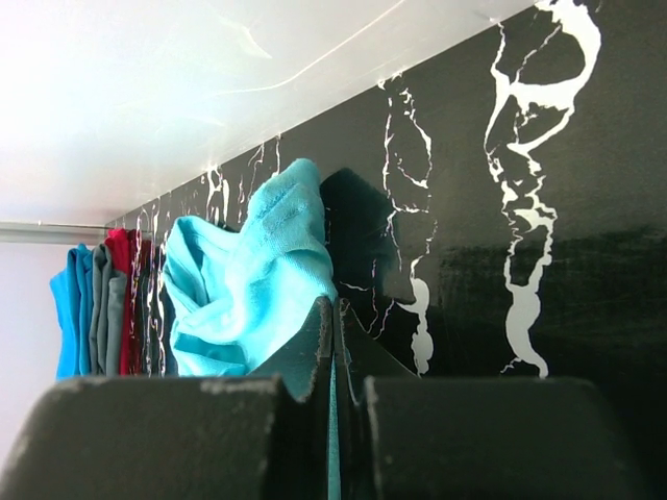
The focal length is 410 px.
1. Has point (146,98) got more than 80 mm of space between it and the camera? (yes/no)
Yes
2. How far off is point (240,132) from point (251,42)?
82 mm
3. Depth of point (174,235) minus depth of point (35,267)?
-388 mm
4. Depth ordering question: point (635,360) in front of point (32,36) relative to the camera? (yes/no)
Yes
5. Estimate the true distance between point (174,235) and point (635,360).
254 mm
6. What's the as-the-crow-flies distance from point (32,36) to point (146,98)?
46 mm
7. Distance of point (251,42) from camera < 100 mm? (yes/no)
No
